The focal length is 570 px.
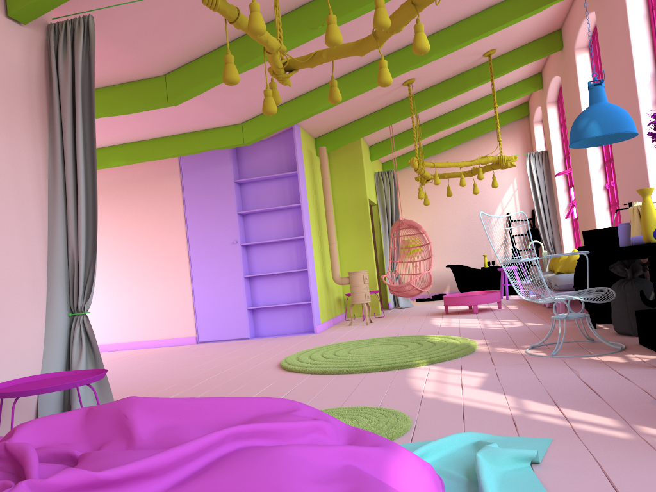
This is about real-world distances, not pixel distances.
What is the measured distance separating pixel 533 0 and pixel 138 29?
4626 mm

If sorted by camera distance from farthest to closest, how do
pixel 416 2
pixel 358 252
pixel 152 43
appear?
pixel 358 252 → pixel 152 43 → pixel 416 2

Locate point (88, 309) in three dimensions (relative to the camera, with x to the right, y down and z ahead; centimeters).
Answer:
(-159, 37, 376)

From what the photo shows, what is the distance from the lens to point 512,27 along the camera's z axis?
7751 mm

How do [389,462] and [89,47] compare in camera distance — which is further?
[89,47]

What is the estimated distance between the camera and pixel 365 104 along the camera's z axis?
28.3 ft

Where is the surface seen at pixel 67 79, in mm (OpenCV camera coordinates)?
(-1729, -1147, 3772)

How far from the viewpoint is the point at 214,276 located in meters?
8.40

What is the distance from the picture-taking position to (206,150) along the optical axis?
25.3 feet

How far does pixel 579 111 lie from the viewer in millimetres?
8018

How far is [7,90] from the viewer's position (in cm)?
351

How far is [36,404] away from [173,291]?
17.0ft

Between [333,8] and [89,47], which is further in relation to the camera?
[333,8]

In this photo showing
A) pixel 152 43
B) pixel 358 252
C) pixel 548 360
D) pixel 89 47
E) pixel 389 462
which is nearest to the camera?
pixel 389 462

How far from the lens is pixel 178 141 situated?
7.70m

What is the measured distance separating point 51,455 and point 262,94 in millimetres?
5696

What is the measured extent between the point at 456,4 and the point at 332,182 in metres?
4.40

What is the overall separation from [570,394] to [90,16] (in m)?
3.92

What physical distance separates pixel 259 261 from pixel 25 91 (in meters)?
5.08

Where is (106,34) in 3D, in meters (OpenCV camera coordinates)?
(-1.79, -1.75, 4.57)

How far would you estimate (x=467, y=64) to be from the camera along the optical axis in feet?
28.1

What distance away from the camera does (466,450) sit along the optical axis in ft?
8.22
